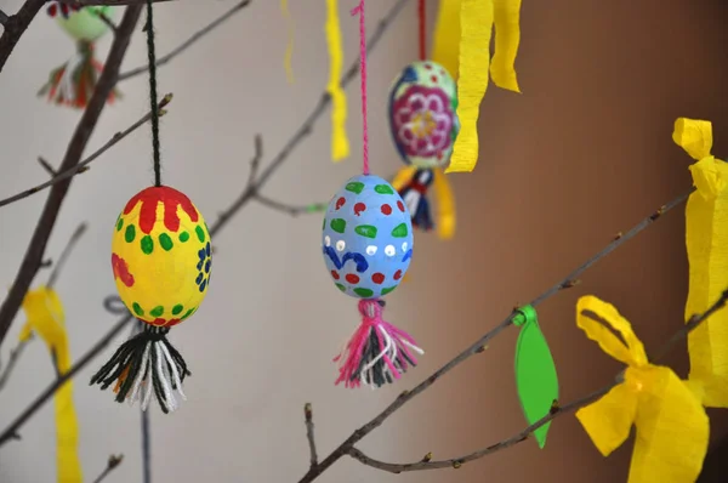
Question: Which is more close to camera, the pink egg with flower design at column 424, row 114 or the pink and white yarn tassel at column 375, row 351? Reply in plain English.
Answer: Weighing the pink egg with flower design at column 424, row 114 against the pink and white yarn tassel at column 375, row 351 for camera distance, the nearer is the pink and white yarn tassel.

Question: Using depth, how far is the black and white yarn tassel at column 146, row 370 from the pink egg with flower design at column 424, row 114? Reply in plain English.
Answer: The black and white yarn tassel at column 146, row 370 and the pink egg with flower design at column 424, row 114 are 0.223m apart.

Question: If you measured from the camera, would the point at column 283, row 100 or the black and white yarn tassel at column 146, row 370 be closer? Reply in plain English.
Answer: Comparing the point at column 283, row 100 with the black and white yarn tassel at column 146, row 370, the nearer to the camera is the black and white yarn tassel at column 146, row 370.

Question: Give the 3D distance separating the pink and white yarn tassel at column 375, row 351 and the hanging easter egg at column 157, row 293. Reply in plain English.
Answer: As the crow flies, the pink and white yarn tassel at column 375, row 351 to the hanging easter egg at column 157, row 293 is 0.109m.

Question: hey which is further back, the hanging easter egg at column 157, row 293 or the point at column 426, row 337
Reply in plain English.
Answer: Looking at the hanging easter egg at column 157, row 293 and the point at column 426, row 337, the one further back is the point at column 426, row 337.

